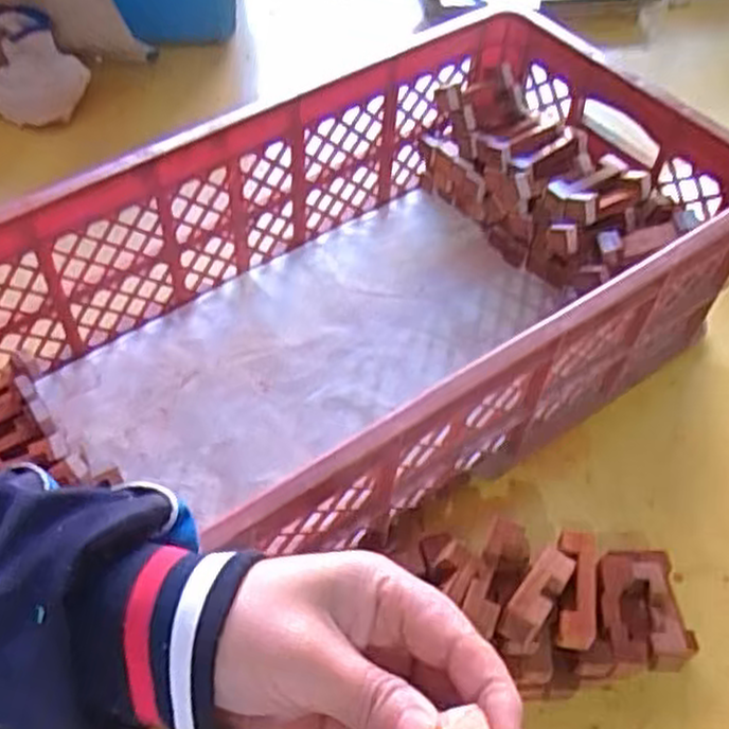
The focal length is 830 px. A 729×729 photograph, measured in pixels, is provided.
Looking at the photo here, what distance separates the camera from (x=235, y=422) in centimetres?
69.8

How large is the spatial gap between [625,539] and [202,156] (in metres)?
0.451

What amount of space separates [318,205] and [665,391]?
35.8 cm

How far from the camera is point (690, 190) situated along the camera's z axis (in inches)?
28.47

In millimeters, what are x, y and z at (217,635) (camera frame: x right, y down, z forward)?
(-47, 86, 258)

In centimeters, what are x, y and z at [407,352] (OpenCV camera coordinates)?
(3.6, -1.0, 73.9)

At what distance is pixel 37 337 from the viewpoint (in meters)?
0.679

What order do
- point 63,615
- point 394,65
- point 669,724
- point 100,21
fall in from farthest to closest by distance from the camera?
point 100,21 > point 394,65 > point 669,724 > point 63,615

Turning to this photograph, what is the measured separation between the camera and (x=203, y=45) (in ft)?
3.298

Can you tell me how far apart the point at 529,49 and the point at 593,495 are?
1.361ft

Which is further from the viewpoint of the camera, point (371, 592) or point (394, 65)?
point (394, 65)

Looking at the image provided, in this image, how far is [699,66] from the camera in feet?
3.503

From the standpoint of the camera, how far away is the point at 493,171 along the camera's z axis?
0.768m

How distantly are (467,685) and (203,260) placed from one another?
556 mm

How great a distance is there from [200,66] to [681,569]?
776 mm

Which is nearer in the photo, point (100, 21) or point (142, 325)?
point (142, 325)

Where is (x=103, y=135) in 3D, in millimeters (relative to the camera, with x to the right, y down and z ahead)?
(-303, -264, 933)

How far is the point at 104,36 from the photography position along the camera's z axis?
35.81 inches

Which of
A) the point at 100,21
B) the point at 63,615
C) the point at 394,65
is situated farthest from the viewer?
the point at 100,21

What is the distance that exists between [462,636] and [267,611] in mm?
62

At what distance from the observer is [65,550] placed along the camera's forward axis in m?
0.279

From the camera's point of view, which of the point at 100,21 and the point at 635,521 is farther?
the point at 100,21

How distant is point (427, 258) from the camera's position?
814mm
